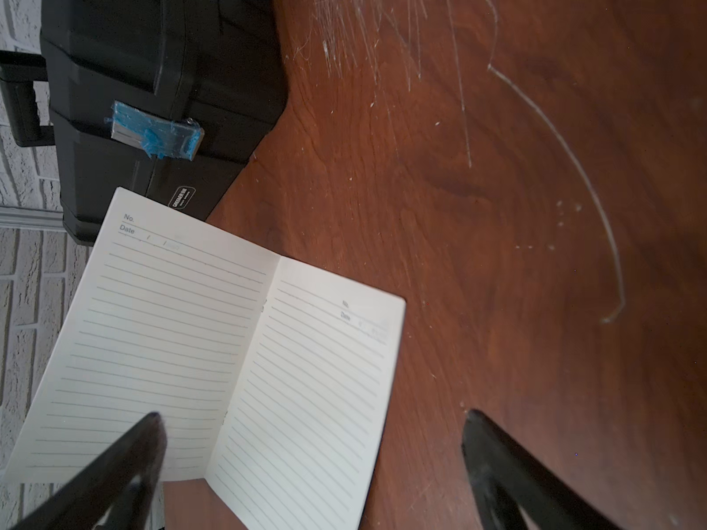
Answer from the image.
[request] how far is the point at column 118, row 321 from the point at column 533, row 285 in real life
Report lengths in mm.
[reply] 269 mm.
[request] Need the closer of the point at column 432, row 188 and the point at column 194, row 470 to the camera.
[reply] The point at column 432, row 188.
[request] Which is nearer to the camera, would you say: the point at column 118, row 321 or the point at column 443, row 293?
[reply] The point at column 443, row 293.
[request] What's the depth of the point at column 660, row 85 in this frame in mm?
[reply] 112 mm.
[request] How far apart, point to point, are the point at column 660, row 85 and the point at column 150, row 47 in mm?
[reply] 277 mm.
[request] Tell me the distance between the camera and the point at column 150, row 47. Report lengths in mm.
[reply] 196 mm.
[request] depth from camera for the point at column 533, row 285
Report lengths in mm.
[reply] 136 mm.
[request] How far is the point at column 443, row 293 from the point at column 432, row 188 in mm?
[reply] 54 mm.
